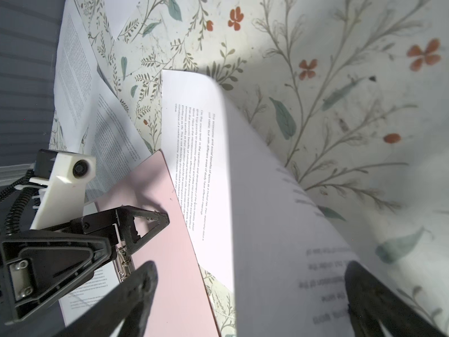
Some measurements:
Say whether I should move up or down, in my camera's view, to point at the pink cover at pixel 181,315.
down
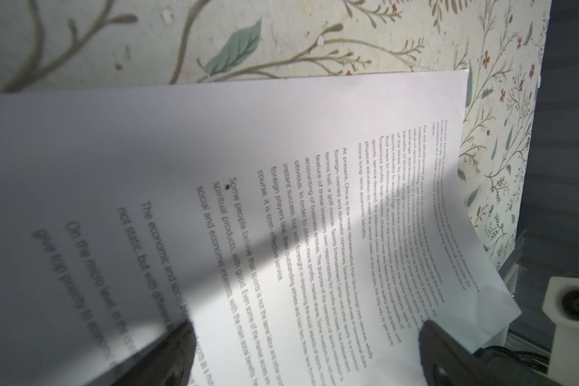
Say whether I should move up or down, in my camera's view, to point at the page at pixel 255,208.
up
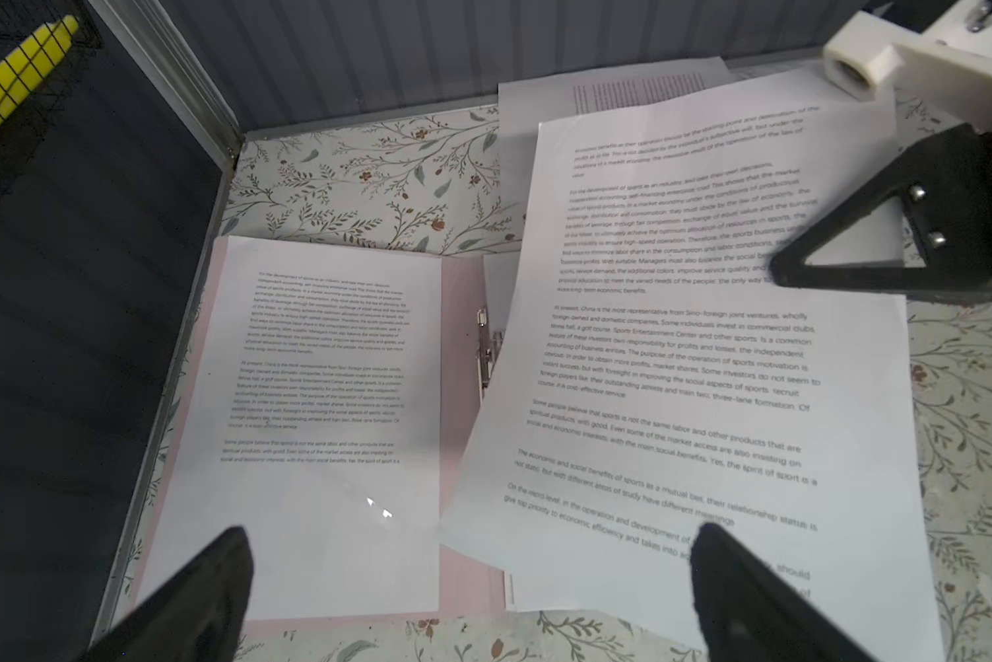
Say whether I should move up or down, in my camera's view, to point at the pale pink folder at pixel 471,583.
down
